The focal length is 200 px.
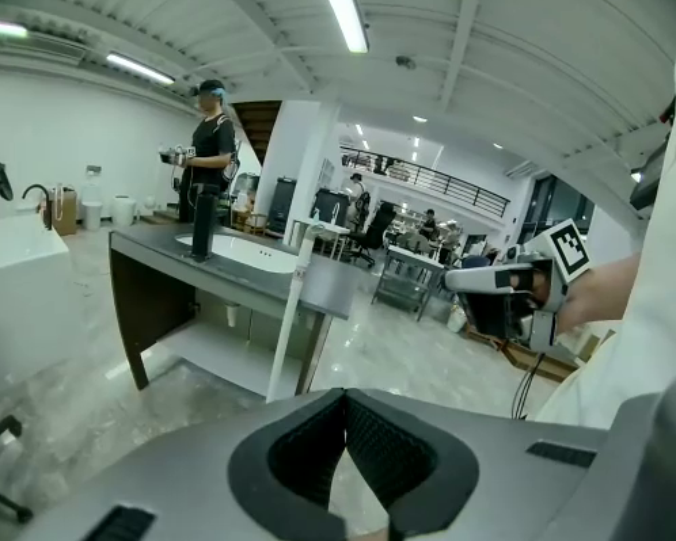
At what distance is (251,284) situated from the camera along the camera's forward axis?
413 millimetres

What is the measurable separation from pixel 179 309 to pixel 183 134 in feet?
13.52

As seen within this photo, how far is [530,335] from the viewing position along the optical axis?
6.87 inches

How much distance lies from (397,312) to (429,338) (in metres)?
0.57

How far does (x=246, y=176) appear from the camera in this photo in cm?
414.5

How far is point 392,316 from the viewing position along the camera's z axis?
2399 millimetres

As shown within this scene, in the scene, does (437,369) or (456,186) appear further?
(456,186)

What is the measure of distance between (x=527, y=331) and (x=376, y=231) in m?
3.27

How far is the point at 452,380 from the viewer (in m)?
1.42

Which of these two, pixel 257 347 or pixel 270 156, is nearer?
pixel 257 347

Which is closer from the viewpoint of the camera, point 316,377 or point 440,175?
point 316,377

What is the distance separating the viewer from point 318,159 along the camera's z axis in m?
2.73

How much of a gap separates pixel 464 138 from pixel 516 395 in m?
7.26

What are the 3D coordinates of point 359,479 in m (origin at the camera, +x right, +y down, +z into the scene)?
(0.085, 0.862, 0.599)

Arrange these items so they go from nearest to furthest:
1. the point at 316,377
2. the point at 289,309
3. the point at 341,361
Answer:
1. the point at 289,309
2. the point at 316,377
3. the point at 341,361

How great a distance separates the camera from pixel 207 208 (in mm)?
434

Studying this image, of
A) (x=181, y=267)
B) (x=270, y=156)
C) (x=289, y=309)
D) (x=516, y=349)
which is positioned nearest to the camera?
(x=289, y=309)

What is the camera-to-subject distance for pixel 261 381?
770 millimetres

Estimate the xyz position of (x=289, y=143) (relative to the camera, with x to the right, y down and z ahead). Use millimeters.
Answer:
(-786, -2109, 3092)

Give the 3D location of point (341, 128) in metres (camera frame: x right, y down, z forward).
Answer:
(0.093, -4.491, 5.844)

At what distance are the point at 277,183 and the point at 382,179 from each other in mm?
4285

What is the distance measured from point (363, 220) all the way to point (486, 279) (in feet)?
12.59

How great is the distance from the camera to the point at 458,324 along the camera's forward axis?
241.5 cm
